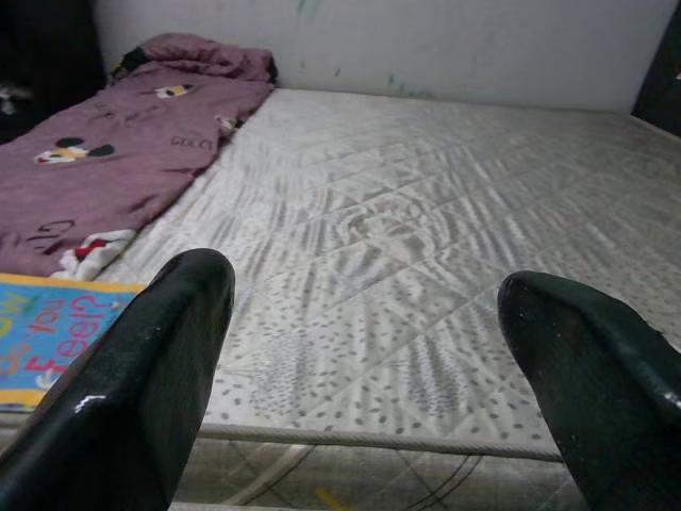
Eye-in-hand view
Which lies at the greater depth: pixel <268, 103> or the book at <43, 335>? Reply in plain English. Of pixel <268, 103> and the book at <43, 335>, the more distant from the viewpoint is pixel <268, 103>.
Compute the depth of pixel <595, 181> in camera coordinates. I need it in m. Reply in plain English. Pixel <595, 181> appears at a camera distance of 0.929 meters.
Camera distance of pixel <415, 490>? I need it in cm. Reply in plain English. The estimated depth of pixel <415, 490> from the camera is 36.6 centimeters.
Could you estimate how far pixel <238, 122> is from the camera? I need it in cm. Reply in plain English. From where the picture was taken, pixel <238, 122> is about 107.7 centimeters away.
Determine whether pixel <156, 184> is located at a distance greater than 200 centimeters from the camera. No.
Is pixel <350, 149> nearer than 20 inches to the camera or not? No.
